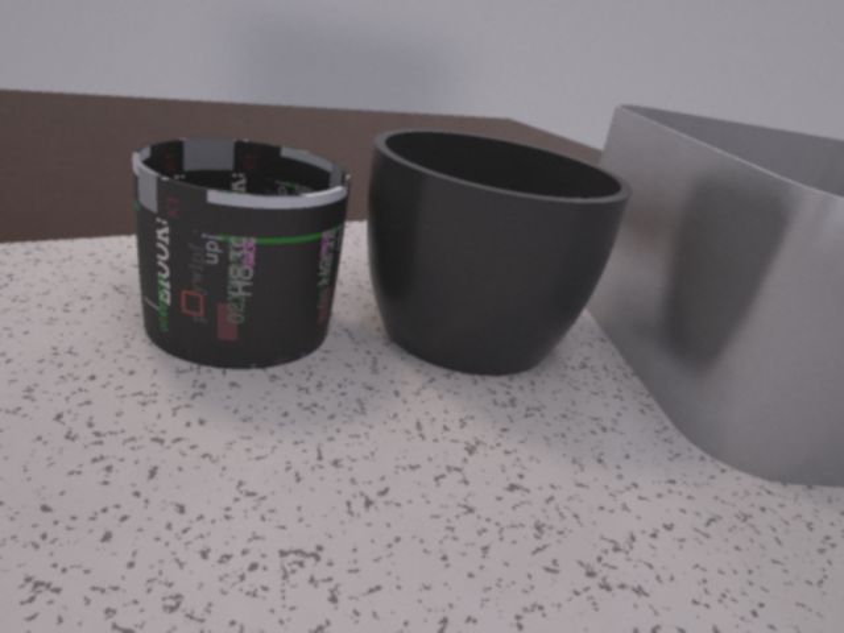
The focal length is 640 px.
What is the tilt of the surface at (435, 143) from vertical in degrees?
0
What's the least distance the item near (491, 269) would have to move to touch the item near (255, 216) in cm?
1.0
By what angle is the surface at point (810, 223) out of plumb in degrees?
0
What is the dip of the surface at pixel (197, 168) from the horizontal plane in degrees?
90
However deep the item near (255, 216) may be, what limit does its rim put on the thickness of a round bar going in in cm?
8.8
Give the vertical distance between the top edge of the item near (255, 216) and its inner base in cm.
7.3
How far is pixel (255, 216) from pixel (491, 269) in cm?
9.8
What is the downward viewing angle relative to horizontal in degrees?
26
